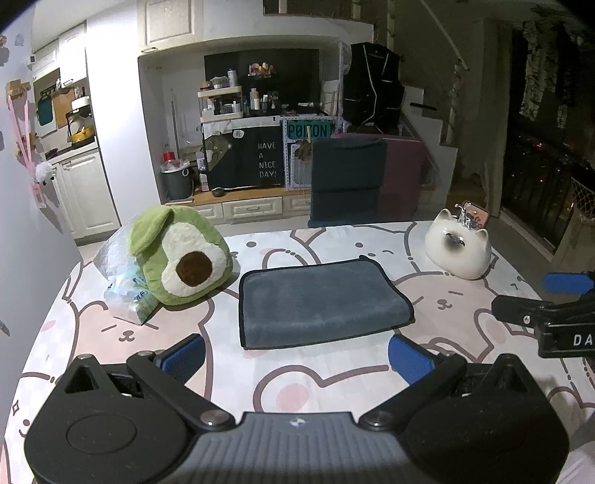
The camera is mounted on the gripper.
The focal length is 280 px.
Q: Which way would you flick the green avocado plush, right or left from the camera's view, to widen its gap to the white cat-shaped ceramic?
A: left
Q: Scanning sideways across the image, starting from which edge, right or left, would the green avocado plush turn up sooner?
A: left
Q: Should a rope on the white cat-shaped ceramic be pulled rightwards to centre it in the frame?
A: no
